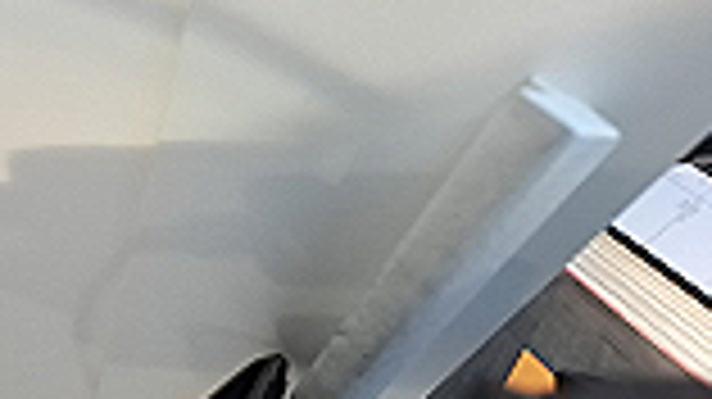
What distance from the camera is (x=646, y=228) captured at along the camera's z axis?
2522 mm

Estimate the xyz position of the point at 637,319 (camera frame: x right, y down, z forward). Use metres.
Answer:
(1.445, 0.620, 2.117)

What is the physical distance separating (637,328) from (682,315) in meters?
0.350

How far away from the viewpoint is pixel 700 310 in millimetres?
2293

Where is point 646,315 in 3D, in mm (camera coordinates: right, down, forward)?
(1510, 603, 2144)

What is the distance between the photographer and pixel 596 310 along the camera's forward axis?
2.087m

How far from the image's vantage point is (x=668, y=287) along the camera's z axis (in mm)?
2367

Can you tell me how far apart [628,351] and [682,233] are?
0.946m

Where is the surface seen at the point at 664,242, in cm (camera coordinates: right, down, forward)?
(183.4, 25.8, 246.2)

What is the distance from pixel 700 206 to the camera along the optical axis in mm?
2372

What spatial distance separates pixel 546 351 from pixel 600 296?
0.715 meters

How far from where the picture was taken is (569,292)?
6.928 ft

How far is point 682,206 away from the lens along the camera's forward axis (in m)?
2.417

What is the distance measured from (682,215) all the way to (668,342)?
795 mm

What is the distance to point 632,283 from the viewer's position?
230.7 centimetres

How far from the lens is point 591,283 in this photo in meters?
2.210
